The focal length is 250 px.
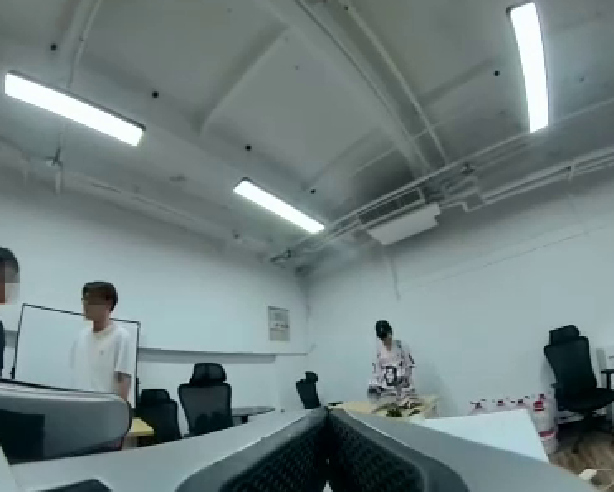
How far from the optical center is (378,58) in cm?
217.9

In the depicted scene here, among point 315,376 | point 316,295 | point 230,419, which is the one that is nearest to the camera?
point 230,419

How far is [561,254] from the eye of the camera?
7.165 feet

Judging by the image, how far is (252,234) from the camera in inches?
154.46

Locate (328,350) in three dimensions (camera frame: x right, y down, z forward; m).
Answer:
(0.361, 1.829, 4.124)

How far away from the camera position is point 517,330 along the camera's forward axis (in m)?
2.295

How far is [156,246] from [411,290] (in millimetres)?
3668

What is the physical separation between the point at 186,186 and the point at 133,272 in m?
1.278

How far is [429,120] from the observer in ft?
9.060

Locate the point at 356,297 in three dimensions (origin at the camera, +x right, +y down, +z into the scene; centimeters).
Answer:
(84.2, 86.5, 412.5)

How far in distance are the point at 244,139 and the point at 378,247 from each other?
2.641 meters

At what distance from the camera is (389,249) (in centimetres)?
399.4

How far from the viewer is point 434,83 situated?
235.8 centimetres

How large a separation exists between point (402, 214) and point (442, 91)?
1579 mm

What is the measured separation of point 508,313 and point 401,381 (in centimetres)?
161.5

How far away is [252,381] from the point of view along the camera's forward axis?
3.406 m

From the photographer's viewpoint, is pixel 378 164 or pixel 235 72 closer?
pixel 235 72

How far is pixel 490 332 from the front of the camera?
2514mm

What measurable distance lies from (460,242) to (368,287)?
1.630 metres

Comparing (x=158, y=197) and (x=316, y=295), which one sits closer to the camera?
(x=158, y=197)

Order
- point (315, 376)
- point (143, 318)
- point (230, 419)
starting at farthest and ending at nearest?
point (315, 376) → point (143, 318) → point (230, 419)

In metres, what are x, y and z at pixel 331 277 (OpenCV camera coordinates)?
(0.461, 0.584, 4.638)

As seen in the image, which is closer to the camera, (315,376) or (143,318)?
(143,318)
